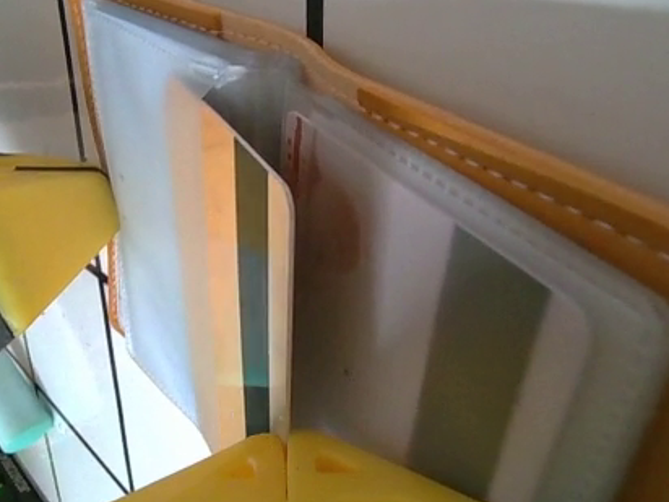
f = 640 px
the surface at (549, 5) depth (mm): 76
the striped card at (242, 278) depth value (mm): 99
larger camera distance the surface at (413, 88) or the surface at (640, 114): surface at (413, 88)
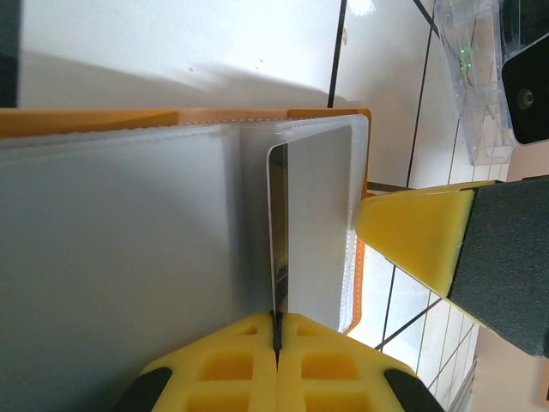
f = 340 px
the credit card at (313, 223) depth (mm): 120
the surface at (108, 174) depth value (mm): 65
larger camera distance the surface at (487, 208) or the surface at (461, 54): surface at (461, 54)
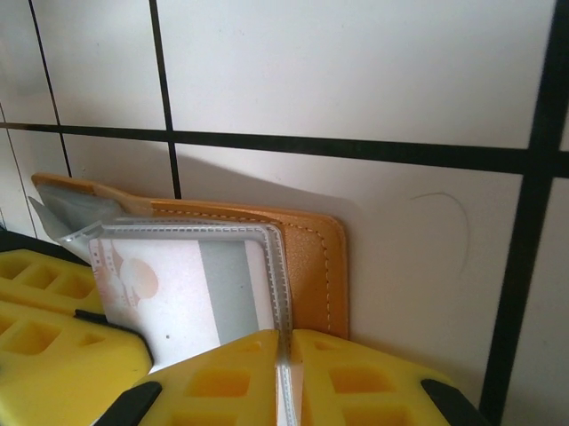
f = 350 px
the surface at (162, 99) depth (mm): 106
the pale card at (187, 293) depth value (mm): 98
larger camera distance the surface at (50, 19) or the surface at (32, 53): surface at (32, 53)
